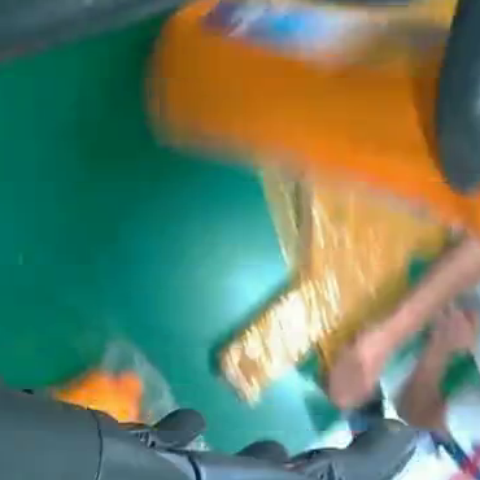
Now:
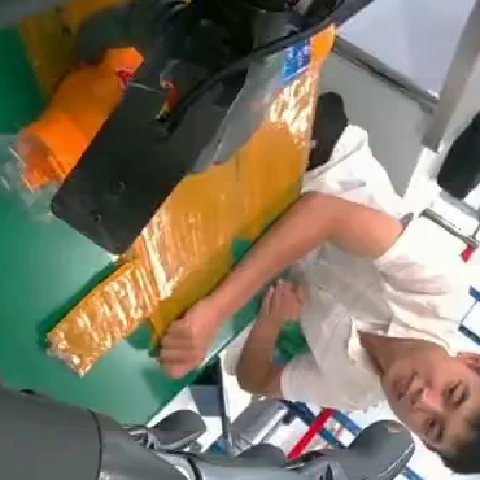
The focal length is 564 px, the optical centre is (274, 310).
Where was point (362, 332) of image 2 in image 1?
out of view
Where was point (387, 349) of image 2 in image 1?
out of view
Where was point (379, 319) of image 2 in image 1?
out of view
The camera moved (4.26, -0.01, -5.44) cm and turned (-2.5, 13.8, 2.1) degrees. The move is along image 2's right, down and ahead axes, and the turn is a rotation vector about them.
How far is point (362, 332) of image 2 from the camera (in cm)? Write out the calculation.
In image 1: out of view, so can't triangulate
Estimated depth ≈ 91.3 cm
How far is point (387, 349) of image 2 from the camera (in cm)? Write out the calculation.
In image 1: out of view, so can't triangulate
Estimated depth ≈ 88.3 cm
